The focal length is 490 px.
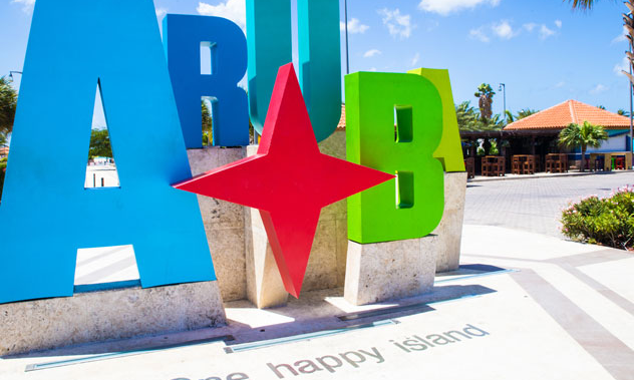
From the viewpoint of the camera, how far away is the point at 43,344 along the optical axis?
20.0 ft

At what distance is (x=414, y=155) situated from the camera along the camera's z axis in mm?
8262

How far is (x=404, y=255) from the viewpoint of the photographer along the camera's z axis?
820cm

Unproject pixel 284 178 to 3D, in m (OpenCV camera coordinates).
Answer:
(-0.45, -0.15, 6.74)

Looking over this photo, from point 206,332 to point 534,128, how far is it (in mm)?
40035

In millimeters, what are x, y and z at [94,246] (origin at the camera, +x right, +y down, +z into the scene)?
(-2895, 731, 6344)

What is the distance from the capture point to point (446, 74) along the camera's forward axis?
10.2 metres

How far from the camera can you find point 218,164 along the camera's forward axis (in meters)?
8.11

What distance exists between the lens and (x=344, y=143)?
875cm

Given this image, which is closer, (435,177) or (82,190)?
(82,190)

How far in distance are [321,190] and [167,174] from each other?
2150mm

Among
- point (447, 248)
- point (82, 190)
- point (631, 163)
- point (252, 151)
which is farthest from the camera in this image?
point (631, 163)

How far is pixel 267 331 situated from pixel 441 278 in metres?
4.19

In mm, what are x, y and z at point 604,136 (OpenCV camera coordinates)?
(22160, -4125, 39094)

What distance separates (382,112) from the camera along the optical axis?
790cm

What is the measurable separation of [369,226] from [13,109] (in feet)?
84.2

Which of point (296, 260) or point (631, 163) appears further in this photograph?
point (631, 163)

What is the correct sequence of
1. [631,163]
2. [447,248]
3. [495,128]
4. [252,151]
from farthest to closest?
[495,128] > [631,163] > [447,248] > [252,151]

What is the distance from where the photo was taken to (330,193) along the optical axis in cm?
712

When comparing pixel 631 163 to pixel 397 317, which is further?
pixel 631 163

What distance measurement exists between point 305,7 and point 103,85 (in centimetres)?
362

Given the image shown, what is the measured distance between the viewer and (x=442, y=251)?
10171 mm

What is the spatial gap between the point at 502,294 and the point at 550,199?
1573cm
